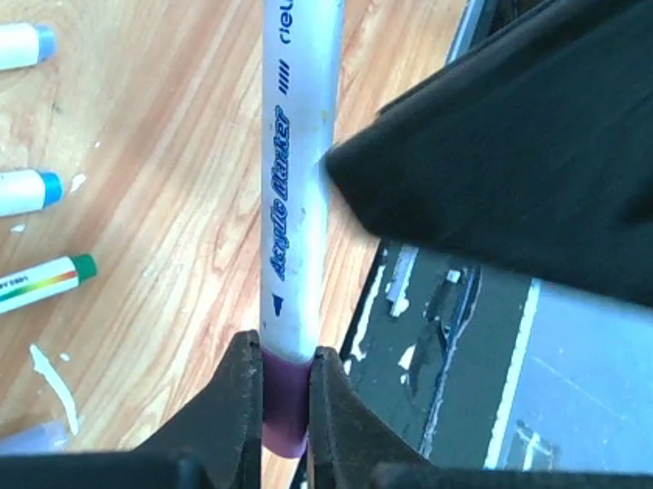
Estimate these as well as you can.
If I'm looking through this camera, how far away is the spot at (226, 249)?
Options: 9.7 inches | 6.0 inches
9.7 inches
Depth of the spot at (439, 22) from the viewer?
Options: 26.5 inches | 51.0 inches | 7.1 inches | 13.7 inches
13.7 inches
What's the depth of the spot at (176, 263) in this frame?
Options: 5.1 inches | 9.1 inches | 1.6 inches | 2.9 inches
9.1 inches
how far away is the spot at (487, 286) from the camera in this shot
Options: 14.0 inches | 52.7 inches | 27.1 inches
14.0 inches
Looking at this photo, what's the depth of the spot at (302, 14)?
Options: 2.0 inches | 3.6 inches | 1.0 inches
3.6 inches
